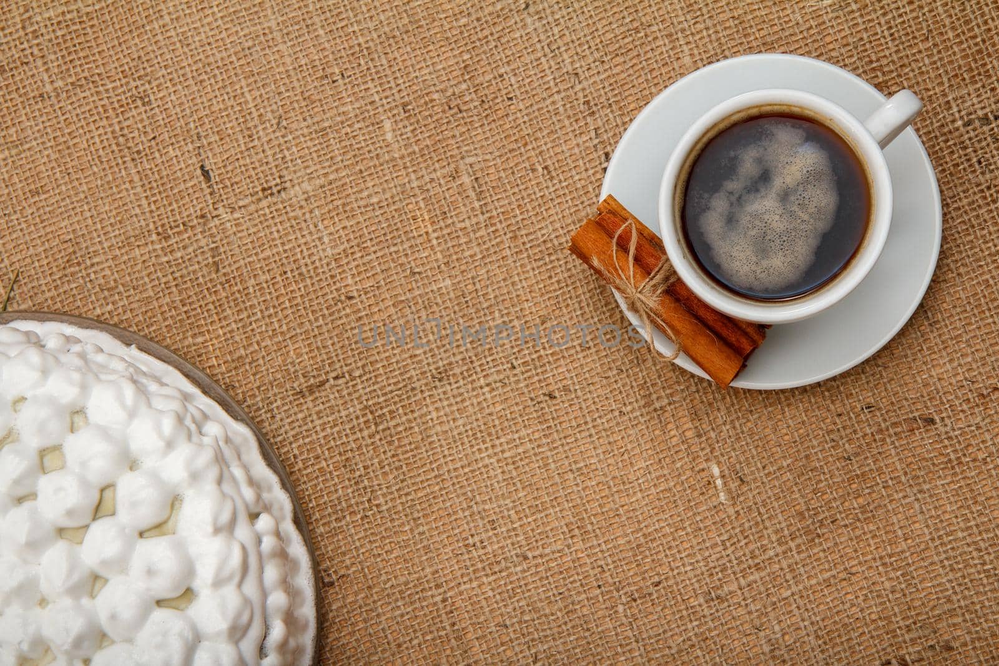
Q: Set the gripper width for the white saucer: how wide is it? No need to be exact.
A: 14 cm
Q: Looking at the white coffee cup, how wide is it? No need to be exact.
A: 9 cm
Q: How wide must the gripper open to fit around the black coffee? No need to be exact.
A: 7 cm
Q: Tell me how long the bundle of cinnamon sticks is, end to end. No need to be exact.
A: 9 cm
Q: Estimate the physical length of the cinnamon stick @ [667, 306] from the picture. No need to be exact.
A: 9 cm
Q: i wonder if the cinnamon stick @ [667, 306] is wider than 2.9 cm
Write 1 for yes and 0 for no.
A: 0
